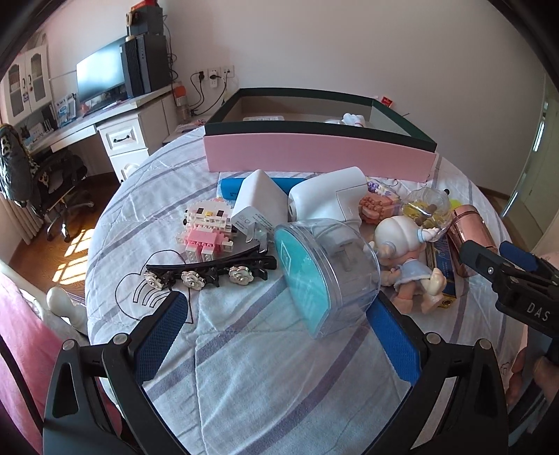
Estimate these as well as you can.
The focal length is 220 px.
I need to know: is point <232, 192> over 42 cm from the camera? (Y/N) N
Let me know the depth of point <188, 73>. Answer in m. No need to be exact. 1.05 m or so.
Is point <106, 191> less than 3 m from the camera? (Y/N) Y
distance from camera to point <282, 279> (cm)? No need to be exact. I'd say 14 cm.
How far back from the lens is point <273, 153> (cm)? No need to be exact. 22 cm from the camera.
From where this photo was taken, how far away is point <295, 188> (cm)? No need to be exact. It's roughly 15 cm from the lens.
